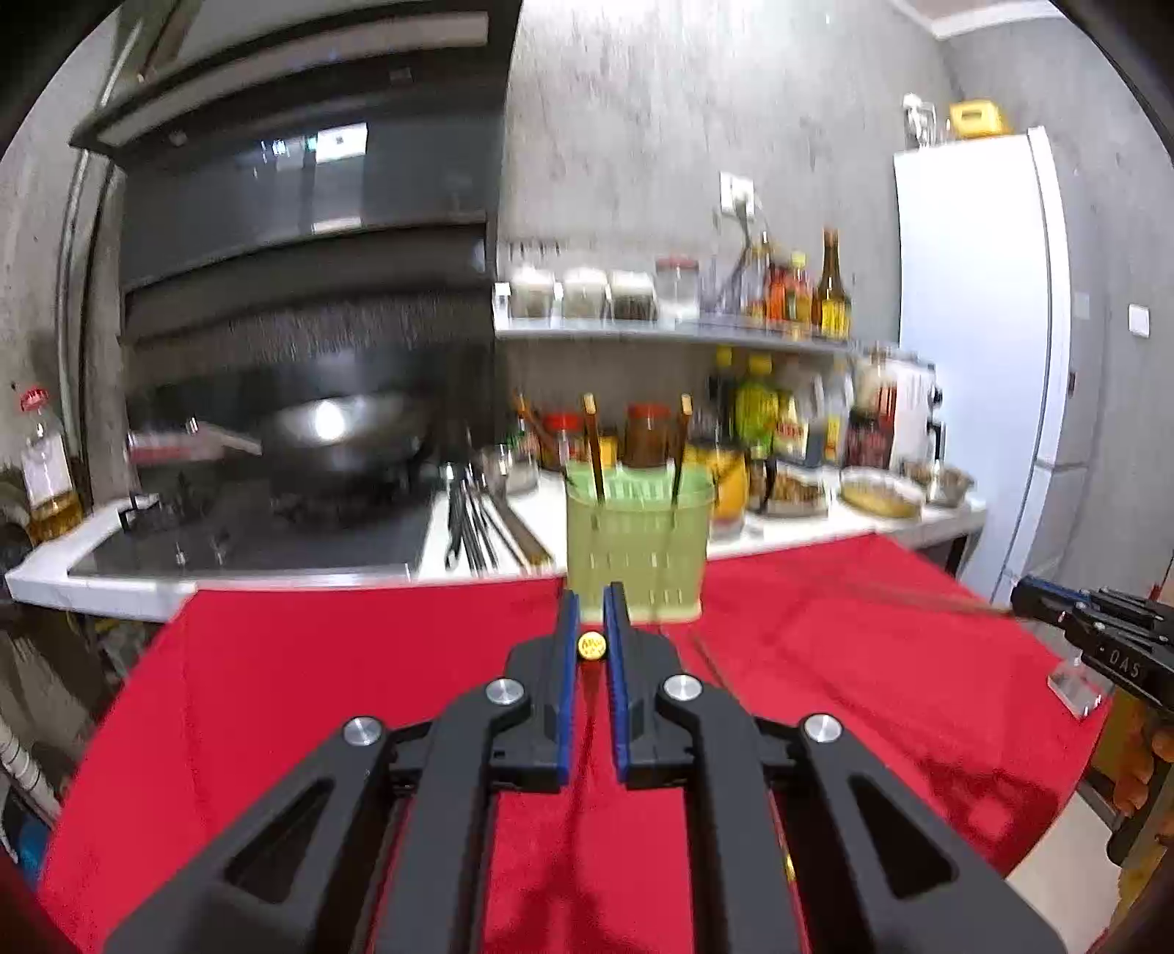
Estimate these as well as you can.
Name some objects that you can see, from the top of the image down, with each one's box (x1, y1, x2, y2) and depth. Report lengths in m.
glass bottle: [812, 229, 851, 340], 0.811 m
glass bottle: [741, 231, 770, 325], 0.796 m
glass bottle: [787, 251, 813, 334], 0.806 m
glass jar: [655, 256, 700, 322], 0.754 m
glass jar: [509, 266, 555, 319], 0.706 m
glass jar: [562, 268, 608, 320], 0.724 m
glass jar: [610, 272, 657, 322], 0.748 m
glass jar: [623, 404, 671, 469], 0.867 m
glass jar: [542, 412, 586, 471], 0.838 m
metal bowl: [478, 444, 539, 496], 0.761 m
metal bowl: [902, 461, 974, 509], 0.712 m
green plastic basket: [566, 464, 715, 623], 0.405 m
black gas stove: [69, 470, 439, 579], 0.559 m

